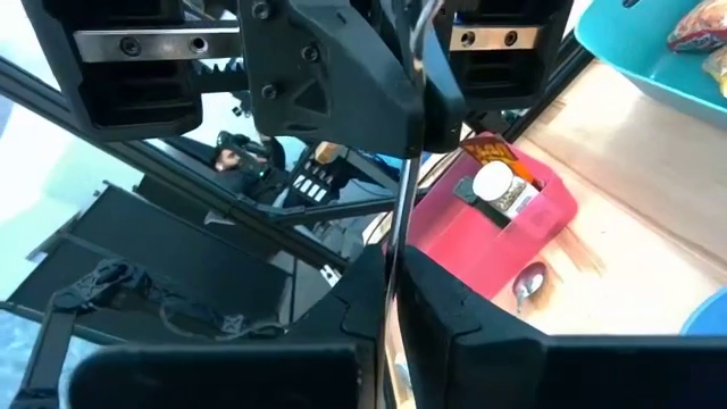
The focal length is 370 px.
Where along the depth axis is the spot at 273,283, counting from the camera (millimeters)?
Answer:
around 3225 mm
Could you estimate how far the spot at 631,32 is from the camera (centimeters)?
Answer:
around 42.1 cm
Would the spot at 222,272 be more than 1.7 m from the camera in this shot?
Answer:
yes
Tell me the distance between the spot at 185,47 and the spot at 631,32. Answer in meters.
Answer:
around 0.496 m
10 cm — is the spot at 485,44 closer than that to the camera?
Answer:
no
